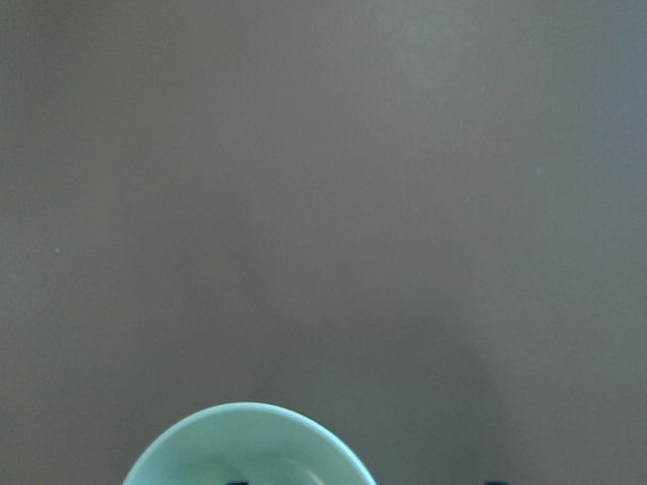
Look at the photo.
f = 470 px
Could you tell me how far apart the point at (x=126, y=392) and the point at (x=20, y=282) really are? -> About 115 mm.
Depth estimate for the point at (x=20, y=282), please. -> About 317 mm.
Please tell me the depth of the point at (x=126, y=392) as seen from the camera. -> About 278 mm.
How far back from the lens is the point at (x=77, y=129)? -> About 339 mm.
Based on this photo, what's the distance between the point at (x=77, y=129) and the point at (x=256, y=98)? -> About 139 mm.
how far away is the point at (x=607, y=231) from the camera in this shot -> About 237 mm.
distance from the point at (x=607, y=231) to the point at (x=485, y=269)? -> About 62 mm.
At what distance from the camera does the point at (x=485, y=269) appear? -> About 246 mm.
